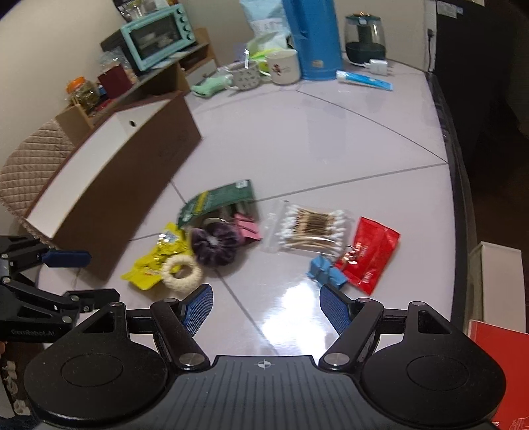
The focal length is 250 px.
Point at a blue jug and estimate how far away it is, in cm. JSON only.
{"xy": [313, 24], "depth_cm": 41.6}
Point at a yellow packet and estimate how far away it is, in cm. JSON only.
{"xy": [144, 274], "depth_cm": 28.8}
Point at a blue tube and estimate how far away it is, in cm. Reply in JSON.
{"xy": [344, 76], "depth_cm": 49.1}
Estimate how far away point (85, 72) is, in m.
0.86
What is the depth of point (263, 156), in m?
0.40
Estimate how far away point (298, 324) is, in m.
0.24
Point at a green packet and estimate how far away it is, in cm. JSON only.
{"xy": [239, 192], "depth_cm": 32.3}
